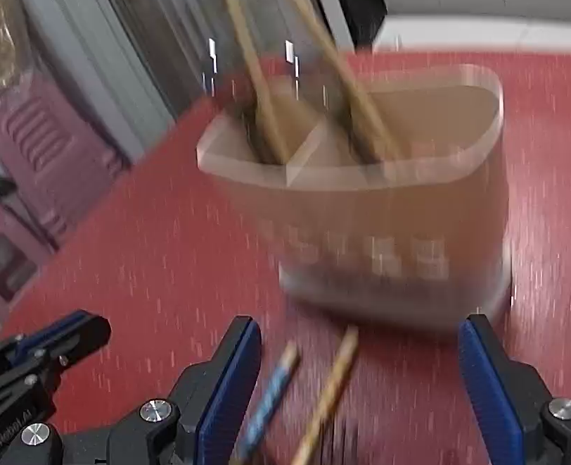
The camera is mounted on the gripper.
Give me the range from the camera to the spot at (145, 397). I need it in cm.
The depth is 30.1 centimetres.
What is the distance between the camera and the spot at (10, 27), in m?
1.107 metres or so.
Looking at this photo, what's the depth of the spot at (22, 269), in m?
It's 1.397 metres away.
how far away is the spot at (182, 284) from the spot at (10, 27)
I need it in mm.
I'd say 1327 millimetres.
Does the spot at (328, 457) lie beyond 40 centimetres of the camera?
no
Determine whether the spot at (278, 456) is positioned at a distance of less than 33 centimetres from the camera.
yes
